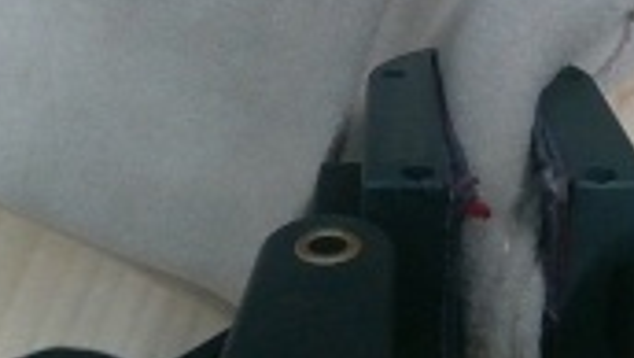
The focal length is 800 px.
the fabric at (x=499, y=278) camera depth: 90 mm
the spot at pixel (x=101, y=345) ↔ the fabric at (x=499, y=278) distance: 121 mm
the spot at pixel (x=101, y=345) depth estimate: 188 mm
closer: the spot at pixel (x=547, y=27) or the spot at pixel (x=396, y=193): The spot at pixel (x=396, y=193)
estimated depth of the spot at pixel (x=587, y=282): 79 mm
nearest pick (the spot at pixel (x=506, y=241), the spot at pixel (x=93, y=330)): The spot at pixel (x=506, y=241)
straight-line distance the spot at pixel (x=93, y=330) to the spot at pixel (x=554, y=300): 131 mm
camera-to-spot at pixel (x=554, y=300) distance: 83 mm
